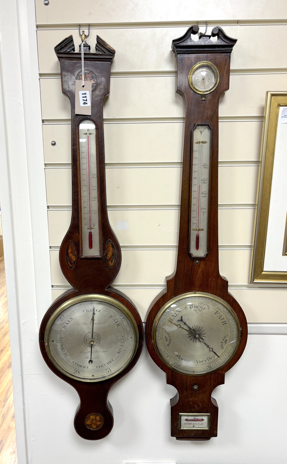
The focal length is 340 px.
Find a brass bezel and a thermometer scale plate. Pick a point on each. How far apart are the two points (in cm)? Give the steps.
Brass bezel: at (87, 299), depth ≈ 80.6 cm
Thermometer scale plate: at (89, 189), depth ≈ 77.3 cm
Offset in the image plane ≈ 25.6 cm
Depth offset = 80.6 − 77.3 = 3.3 cm
Total distance = √(offset in the image plane² + depth offset²) = √(25.6² + 3.3²) = 25.8 cm
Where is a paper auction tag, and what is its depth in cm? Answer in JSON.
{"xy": [83, 98], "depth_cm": 75.2}
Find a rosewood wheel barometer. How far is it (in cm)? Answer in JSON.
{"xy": [198, 284], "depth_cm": 80.7}
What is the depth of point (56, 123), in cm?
80.6
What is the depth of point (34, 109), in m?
0.800
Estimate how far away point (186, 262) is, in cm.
79.8
